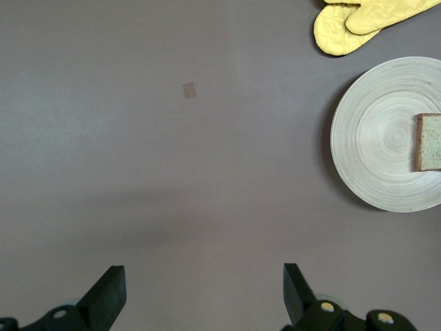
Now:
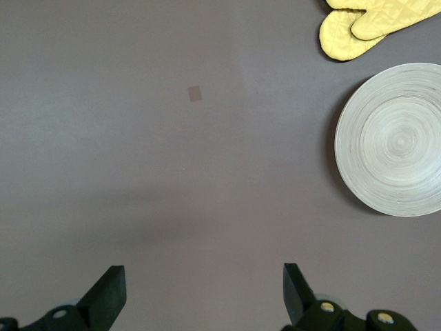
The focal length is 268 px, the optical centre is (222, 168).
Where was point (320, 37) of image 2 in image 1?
[315, 32]
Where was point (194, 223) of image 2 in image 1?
[190, 220]
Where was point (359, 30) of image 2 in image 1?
[353, 25]
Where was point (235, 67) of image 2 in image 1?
[229, 64]
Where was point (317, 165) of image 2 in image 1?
[313, 161]
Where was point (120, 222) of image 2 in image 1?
[116, 219]
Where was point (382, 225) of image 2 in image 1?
[379, 221]
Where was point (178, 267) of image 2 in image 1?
[174, 264]
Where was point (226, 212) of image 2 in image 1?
[222, 209]
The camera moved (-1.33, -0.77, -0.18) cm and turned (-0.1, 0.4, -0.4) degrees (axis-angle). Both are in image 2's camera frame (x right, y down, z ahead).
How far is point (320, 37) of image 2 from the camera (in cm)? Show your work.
Same point in image 1: (315, 32)
Lens distortion: small
With the camera's turn undone = (315, 32) rotated by (0.1, -0.4, 0.4) degrees = (314, 32)
Parallax in x = 314 - 320 = -6 px, too small to triangulate
Depth by eye ~ 51.8 cm
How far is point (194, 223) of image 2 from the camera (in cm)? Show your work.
Same point in image 1: (190, 220)
Lens distortion: small
With the camera's turn undone = (190, 220) rotated by (0.1, -0.4, 0.4) degrees = (188, 219)
Parallax in x = 188 - 194 = -6 px, too small to triangulate
Depth by eye ~ 57.7 cm
